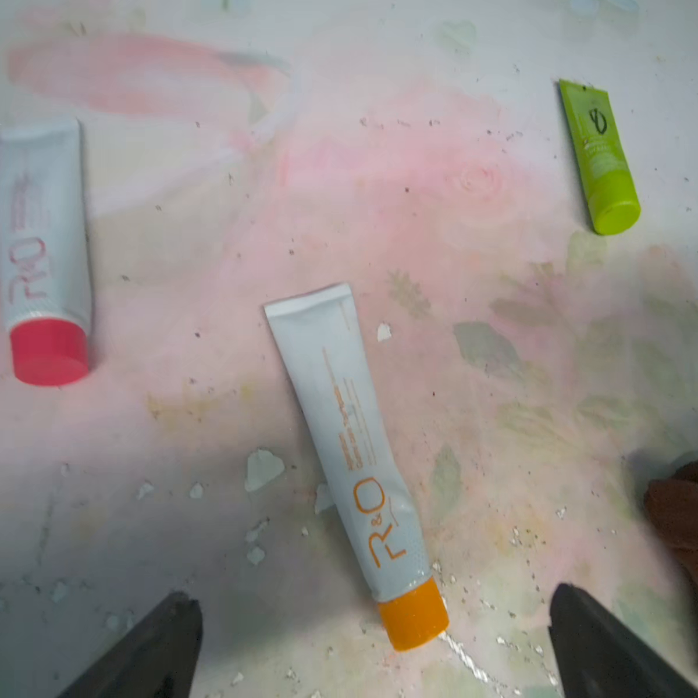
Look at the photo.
<question>Does a band rising from the image's bottom edge touch the white toothpaste tube before it touches the orange cap seen at (415,617)?</question>
<answer>no</answer>
<question>If the photo is revealed on screen with an upward wipe, which of the orange cap seen at (415,617) or the white toothpaste tube shows up first?</question>
<answer>the orange cap</answer>
